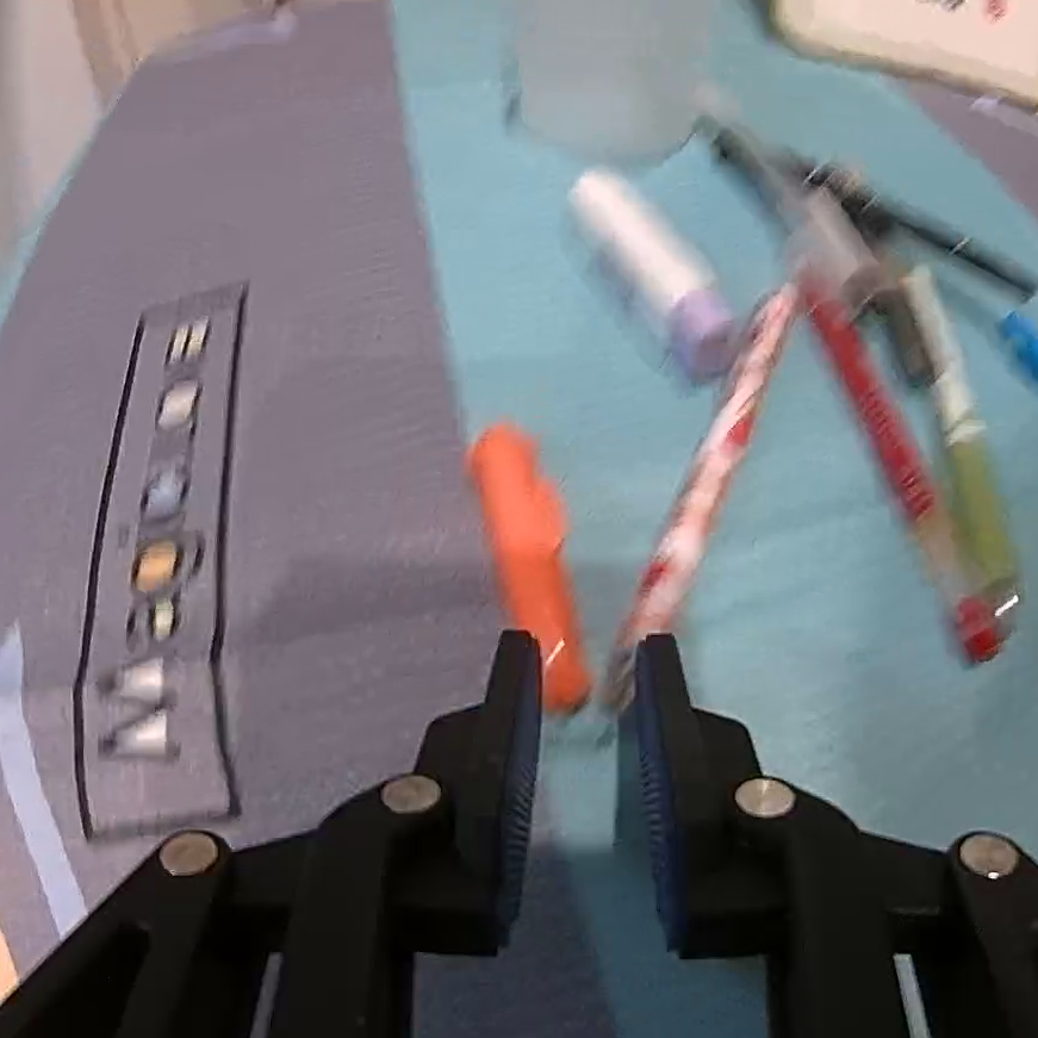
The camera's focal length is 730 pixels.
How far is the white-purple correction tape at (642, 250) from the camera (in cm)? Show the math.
Real size ≈ 2.0 cm
Edges: (631, 290), (690, 248)
Size in pixels = √((690 - 631)² + (290 - 248)²) = 72 px
Distance = focal length × real size / size in pixels = 730 × 2.0 / 72 = 20.3 cm
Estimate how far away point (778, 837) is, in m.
0.069
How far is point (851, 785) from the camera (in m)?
0.130
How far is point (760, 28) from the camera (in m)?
0.373
